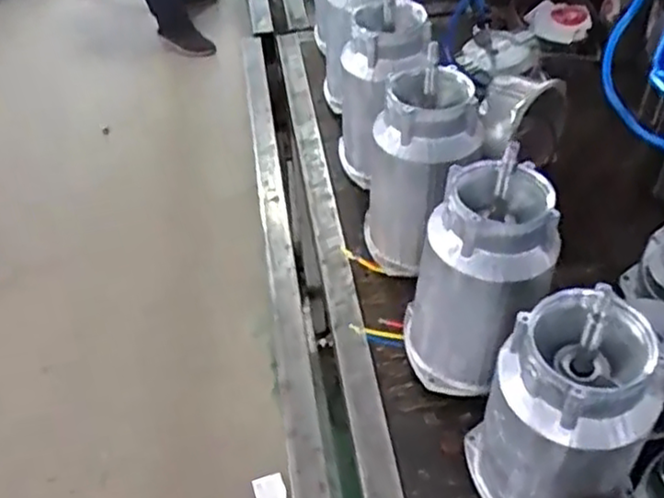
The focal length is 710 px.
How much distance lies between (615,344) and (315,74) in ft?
2.434

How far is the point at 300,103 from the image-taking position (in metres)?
1.095

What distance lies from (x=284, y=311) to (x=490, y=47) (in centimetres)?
53.8

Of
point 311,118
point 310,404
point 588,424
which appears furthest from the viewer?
point 311,118

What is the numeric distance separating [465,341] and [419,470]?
0.131 m

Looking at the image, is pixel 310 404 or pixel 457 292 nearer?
pixel 457 292

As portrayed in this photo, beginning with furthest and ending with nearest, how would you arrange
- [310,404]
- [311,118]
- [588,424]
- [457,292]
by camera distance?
[311,118] → [310,404] → [457,292] → [588,424]

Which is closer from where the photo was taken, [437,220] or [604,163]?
[437,220]

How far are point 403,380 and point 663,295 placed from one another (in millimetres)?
297

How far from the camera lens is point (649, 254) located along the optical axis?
0.781m

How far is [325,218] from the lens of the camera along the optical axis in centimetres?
92.9

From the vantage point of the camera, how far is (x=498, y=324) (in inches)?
25.40

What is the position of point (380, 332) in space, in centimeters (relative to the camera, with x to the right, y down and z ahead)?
(5.3, 9.1, 77.2)

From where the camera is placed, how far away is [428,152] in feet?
2.410

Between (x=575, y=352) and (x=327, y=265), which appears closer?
(x=575, y=352)

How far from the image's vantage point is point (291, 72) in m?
1.193

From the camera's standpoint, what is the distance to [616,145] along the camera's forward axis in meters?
0.966

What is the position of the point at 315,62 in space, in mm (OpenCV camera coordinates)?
(-26, -302, 1144)

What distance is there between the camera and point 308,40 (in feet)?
4.005

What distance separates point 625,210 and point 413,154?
402 mm

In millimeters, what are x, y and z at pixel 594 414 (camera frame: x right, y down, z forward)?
(186, 117, 501)

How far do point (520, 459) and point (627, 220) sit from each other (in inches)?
21.46

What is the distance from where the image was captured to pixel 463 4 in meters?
1.156
